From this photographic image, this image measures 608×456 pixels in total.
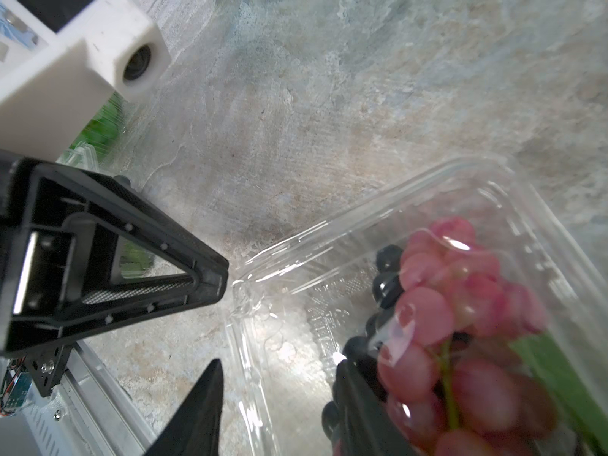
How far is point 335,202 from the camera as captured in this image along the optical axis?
0.616ft

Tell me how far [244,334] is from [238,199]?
10.8 centimetres

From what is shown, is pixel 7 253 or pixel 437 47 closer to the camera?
pixel 7 253

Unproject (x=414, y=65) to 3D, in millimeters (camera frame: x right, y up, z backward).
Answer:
(76, 106, -184)

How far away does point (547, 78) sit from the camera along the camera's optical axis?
153 mm

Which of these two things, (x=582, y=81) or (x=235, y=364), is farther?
(x=235, y=364)

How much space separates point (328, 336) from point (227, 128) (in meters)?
0.197

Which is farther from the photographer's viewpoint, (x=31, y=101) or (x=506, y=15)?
(x=506, y=15)

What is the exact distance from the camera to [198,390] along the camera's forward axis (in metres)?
0.075

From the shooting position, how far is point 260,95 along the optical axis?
0.238m

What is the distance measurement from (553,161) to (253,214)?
7.61 inches

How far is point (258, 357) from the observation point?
0.200 meters

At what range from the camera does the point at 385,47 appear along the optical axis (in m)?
0.195

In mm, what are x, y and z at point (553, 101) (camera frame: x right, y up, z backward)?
(138, 65, -151)

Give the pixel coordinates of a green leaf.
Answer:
(569, 390)

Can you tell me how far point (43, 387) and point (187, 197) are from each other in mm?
287

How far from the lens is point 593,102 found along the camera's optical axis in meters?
0.144

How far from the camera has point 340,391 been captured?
0.313 feet

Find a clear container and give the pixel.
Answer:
[372,221]
